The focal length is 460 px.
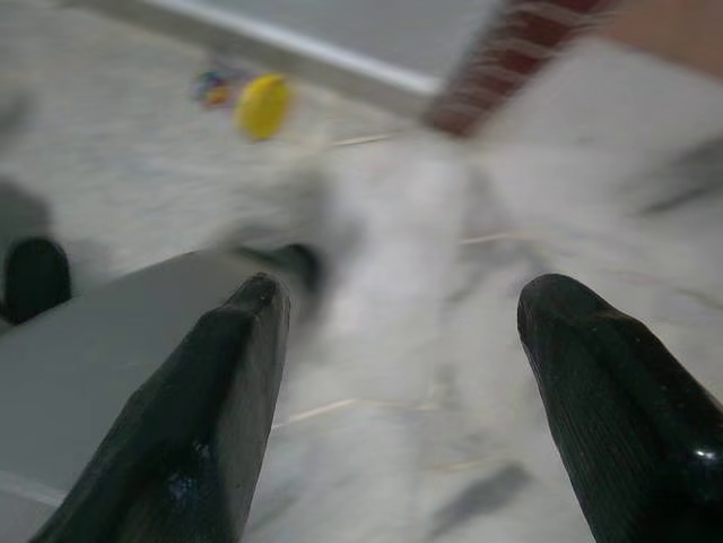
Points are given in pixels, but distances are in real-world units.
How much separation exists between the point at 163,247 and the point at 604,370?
0.649 metres

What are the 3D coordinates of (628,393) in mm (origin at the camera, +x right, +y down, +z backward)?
(36, 17, -62)

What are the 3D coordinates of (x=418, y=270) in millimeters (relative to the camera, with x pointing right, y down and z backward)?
(81, 7, -655)

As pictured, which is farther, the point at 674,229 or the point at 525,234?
the point at 674,229

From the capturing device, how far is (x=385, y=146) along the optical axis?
649 mm

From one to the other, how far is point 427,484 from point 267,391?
0.653 metres

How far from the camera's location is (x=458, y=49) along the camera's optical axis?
0.466 metres

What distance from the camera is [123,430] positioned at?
0.060 metres

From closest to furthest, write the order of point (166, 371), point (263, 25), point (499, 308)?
point (166, 371) < point (263, 25) < point (499, 308)

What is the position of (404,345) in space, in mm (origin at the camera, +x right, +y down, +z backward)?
(61, 113, -655)

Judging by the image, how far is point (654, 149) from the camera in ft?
2.831

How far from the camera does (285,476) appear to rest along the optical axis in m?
0.644

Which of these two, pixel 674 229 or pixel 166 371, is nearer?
pixel 166 371

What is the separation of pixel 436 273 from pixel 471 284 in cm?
5.4

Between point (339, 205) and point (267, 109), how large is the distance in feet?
0.519

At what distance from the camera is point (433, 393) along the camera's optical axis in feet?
2.159

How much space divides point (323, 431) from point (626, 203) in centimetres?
66.0

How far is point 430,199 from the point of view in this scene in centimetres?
65.6

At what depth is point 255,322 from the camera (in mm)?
75

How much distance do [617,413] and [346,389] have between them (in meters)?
0.608

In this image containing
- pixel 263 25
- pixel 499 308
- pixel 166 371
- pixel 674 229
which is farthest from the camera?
pixel 674 229

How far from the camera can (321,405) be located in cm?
64.6

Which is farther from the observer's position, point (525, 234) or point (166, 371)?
point (525, 234)
